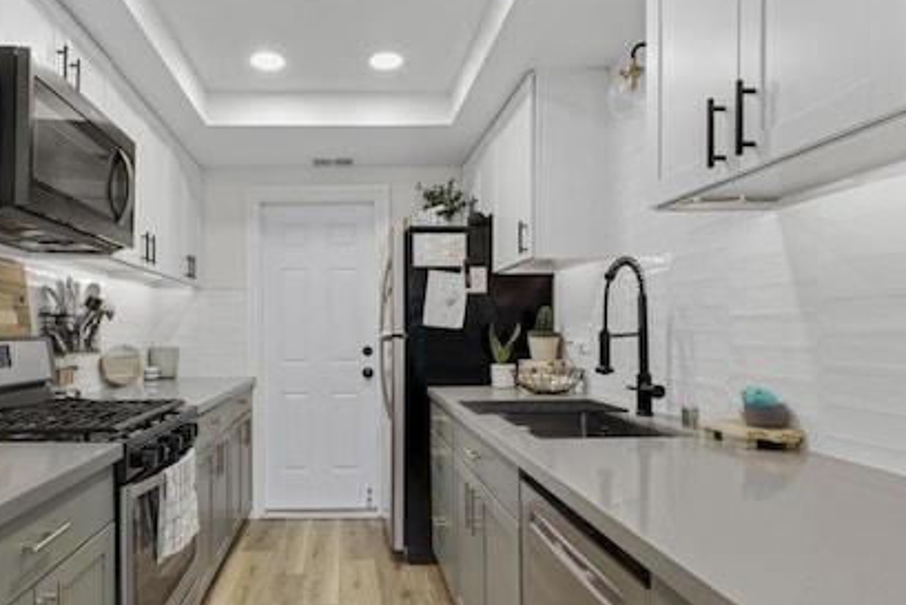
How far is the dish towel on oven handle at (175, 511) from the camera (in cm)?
212.1
